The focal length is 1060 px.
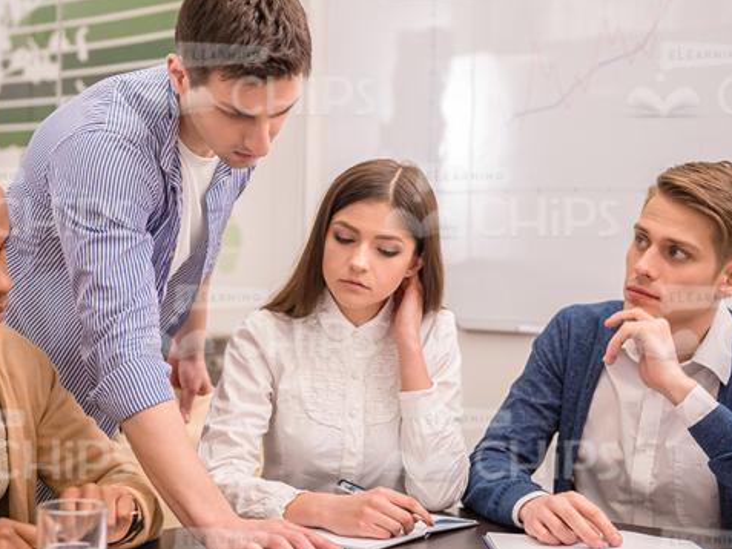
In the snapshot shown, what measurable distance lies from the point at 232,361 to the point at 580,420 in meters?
0.59

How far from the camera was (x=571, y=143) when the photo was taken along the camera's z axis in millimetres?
2967

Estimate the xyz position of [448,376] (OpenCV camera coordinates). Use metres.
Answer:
(0.14, 0.18, 1.86)

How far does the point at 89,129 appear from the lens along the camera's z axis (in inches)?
59.1

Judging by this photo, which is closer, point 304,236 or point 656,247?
point 656,247

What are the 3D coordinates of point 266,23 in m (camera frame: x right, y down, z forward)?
(-0.14, -0.36, 1.54)

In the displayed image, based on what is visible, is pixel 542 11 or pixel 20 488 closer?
pixel 20 488

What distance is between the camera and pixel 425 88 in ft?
10.1

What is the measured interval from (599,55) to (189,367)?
1.56 meters

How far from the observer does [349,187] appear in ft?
6.12

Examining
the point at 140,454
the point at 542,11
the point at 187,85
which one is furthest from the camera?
the point at 542,11

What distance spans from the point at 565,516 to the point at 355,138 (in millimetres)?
1849

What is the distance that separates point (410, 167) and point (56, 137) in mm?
647

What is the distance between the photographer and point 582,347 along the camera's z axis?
183 cm

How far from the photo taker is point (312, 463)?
178 centimetres

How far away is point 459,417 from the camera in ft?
6.04

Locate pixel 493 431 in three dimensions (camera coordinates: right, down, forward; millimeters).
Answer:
(215, 266, 1807)

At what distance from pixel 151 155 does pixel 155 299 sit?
25 centimetres

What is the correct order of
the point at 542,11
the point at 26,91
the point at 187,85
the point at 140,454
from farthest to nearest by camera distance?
the point at 542,11
the point at 26,91
the point at 187,85
the point at 140,454

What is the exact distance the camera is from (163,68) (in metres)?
1.73

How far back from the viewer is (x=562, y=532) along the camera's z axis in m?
1.43

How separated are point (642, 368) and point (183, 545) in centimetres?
75

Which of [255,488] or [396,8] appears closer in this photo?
[255,488]
